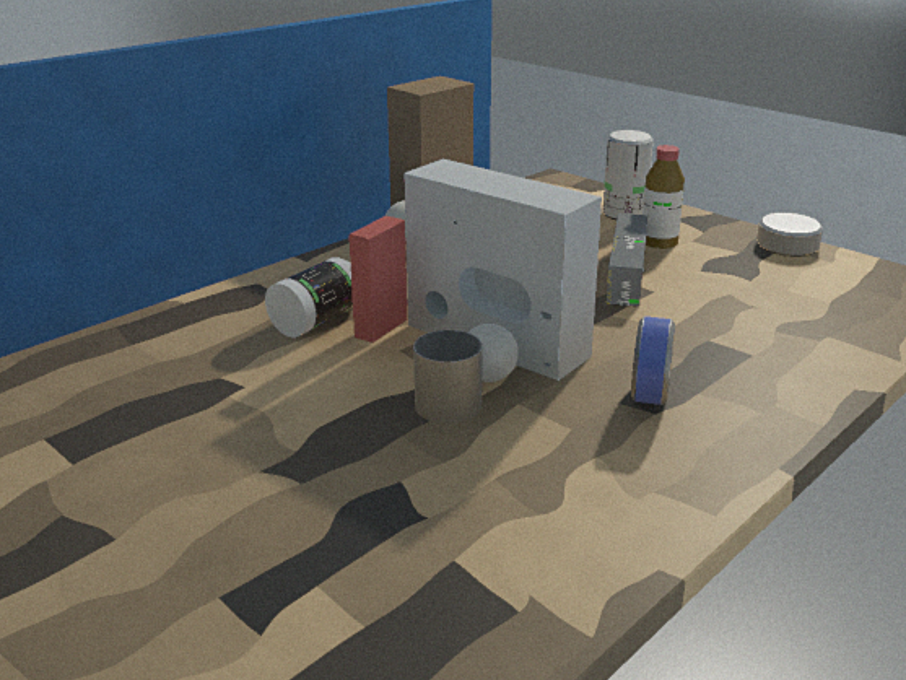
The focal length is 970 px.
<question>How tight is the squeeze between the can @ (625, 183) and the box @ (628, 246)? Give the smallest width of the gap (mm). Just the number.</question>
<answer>101</answer>
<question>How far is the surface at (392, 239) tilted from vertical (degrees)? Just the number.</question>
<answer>0</answer>
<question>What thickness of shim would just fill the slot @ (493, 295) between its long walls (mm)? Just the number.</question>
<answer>50</answer>
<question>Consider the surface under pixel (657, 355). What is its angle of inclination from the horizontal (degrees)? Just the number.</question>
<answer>55</answer>
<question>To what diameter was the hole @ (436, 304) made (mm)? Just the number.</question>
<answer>33</answer>
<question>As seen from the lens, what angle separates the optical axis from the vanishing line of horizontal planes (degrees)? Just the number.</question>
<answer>28</answer>
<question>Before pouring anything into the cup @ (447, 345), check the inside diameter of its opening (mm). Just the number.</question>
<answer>64</answer>
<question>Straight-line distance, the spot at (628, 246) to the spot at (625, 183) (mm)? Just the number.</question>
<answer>221</answer>
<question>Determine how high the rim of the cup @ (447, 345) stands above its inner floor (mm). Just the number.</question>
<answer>64</answer>
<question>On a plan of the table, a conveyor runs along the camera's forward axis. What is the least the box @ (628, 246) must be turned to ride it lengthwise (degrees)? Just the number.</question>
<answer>12</answer>
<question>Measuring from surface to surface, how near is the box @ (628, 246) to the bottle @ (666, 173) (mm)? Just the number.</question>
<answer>13</answer>
